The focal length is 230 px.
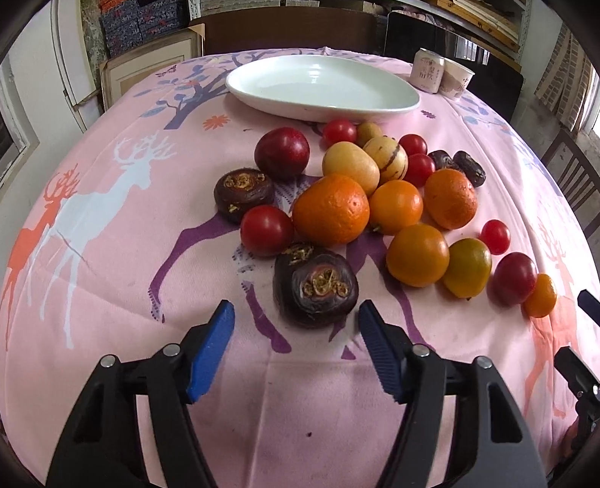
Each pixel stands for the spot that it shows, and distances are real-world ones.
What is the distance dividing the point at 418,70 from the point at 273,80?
291 mm

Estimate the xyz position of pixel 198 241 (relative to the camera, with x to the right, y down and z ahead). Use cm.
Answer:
(-6.8, -0.2, 14.6)

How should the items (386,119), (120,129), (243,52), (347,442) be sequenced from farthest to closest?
(243,52) > (120,129) > (386,119) > (347,442)

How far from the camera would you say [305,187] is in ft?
0.571

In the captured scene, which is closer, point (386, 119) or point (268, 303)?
point (268, 303)

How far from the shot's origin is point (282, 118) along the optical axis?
22.6cm

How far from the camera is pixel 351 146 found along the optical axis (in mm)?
145

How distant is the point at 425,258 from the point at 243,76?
0.321m

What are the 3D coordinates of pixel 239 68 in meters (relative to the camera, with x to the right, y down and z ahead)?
(-0.086, -0.255, 0.259)

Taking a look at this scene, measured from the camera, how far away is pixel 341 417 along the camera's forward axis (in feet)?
0.305

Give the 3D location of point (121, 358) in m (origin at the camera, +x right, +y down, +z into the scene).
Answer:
(-0.109, 0.070, 0.098)

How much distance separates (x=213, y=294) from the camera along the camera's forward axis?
0.418 feet

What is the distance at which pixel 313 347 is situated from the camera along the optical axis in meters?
0.114

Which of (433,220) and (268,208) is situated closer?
(268,208)

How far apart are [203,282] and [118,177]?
6.41 inches

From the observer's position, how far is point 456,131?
0.841 feet

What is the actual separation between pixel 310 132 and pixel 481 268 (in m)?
0.192

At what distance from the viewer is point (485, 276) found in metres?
0.109

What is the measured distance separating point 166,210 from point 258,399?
14.6 cm

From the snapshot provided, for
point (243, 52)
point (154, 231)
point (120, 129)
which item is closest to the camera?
point (154, 231)

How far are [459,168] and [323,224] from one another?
16.3cm

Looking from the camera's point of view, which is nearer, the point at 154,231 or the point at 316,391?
the point at 316,391

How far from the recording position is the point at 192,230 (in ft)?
0.494
